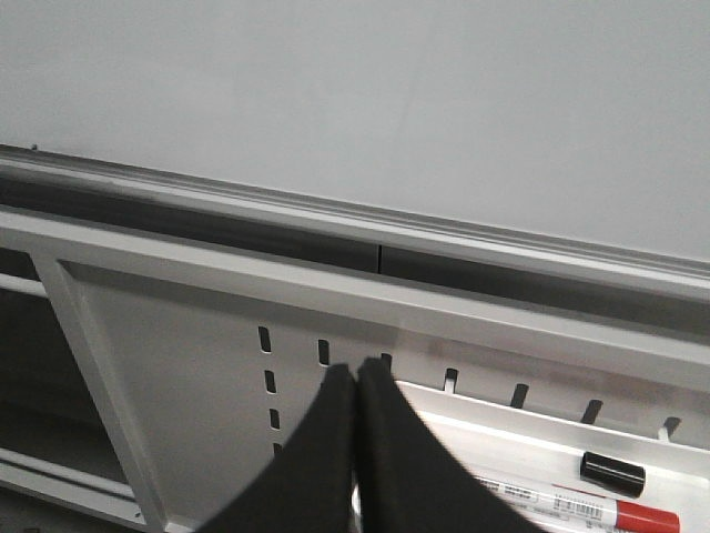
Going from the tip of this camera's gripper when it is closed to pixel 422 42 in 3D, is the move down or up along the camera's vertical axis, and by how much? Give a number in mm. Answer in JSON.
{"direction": "up", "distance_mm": 115}

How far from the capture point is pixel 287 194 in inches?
10.79

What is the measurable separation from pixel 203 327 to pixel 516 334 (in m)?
0.202

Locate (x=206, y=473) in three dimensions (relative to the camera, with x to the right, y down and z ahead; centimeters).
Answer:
(-13.6, 19.4, 48.7)

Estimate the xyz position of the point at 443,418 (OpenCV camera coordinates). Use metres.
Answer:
(0.052, 0.102, 0.341)

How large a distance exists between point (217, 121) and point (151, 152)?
4.6cm

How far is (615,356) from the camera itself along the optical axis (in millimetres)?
275

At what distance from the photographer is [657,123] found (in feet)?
0.689

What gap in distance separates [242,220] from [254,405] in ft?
0.575

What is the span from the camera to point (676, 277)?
0.788 feet

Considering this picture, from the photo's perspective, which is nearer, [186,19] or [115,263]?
[186,19]

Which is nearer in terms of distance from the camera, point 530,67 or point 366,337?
point 530,67

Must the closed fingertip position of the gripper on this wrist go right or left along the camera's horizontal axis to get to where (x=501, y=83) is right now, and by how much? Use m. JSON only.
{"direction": "right", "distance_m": 0.056}

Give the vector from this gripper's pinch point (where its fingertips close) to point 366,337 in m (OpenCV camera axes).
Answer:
(0.004, 0.018, 0.211)

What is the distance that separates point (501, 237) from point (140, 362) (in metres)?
0.287

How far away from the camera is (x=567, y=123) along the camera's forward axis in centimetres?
21.8

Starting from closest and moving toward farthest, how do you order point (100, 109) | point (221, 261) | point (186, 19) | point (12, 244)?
1. point (186, 19)
2. point (100, 109)
3. point (221, 261)
4. point (12, 244)

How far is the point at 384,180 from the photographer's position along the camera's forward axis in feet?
0.838

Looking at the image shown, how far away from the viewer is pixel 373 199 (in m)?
0.263

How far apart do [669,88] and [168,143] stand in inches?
8.79

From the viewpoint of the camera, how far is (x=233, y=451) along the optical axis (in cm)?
45.2

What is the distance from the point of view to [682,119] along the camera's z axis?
0.678ft

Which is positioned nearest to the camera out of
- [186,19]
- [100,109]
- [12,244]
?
[186,19]

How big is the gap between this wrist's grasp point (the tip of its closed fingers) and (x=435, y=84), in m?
0.149

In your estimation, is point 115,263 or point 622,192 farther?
point 115,263

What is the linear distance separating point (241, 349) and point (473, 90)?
23.4 centimetres

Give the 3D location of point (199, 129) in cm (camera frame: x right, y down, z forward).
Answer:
(-7.8, -6.1, 26.5)
